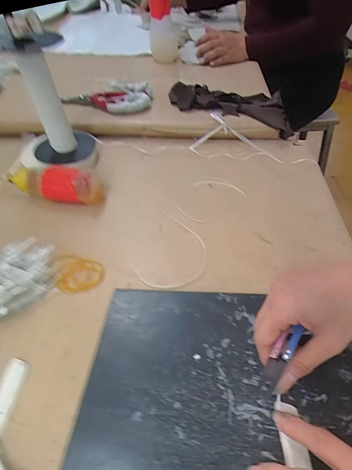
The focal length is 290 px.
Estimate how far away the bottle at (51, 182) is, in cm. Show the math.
Edges: (8, 179), (104, 188)
True size: about 14.5 cm
Size in the image = sqrt((104 - 8)^2 + (188 - 179)^2) = 96 px
Distance = focal length * true size / size in the image = 290 * 14.5 / 96 = 43.8 cm
